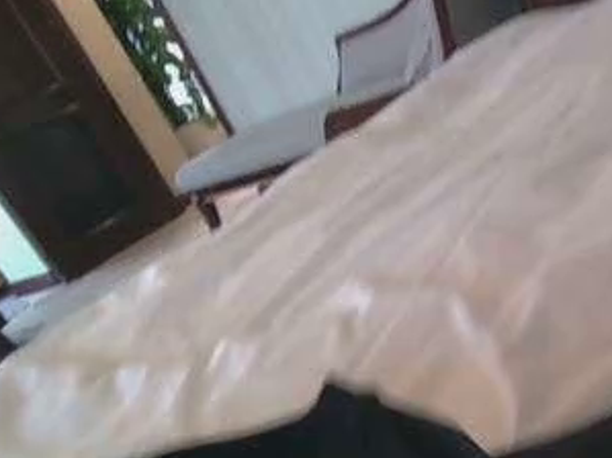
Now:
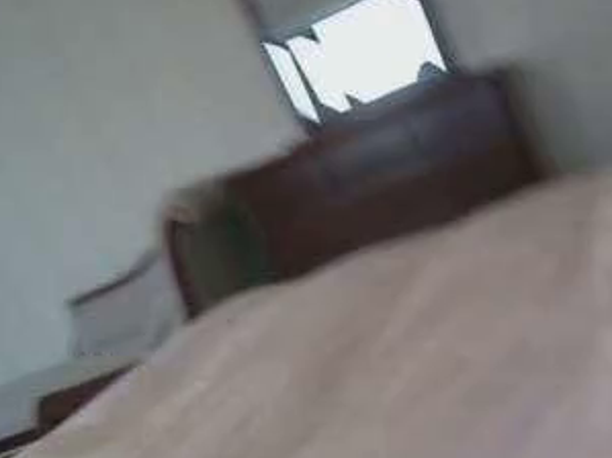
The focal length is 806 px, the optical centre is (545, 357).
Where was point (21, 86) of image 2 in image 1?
out of view
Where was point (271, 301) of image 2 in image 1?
[555, 22]
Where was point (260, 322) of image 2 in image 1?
[549, 38]
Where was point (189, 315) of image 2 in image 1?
[446, 53]
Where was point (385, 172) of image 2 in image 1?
out of view
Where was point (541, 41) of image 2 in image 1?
out of view
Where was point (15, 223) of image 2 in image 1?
out of view
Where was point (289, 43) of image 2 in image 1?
out of view
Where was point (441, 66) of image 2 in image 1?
out of view
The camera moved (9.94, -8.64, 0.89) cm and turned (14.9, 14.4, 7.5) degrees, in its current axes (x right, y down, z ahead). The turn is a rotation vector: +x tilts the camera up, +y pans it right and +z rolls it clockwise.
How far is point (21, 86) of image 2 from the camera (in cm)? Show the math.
In image 1: out of view, so can't triangulate
Depth by eye ≈ 334.3 cm
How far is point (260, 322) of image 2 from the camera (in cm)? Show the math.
In image 1: (549, 38)
Lens distortion: small
With the camera's turn undone = (549, 38) rotated by (-14.9, -14.4, -7.5) degrees = (321, 271)
Shift in x = 321 - 260 = 61 px
Pixels from centre = 321 - 545 = -224 px
Depth = (focal length · move right - pixels from centre · move ahead) / shift = (806 · 9.94 - (-224) · 0.89) / 61 = (8011.64 - (-199.36)) / 61 = 8211 / 61 = 134.6 cm
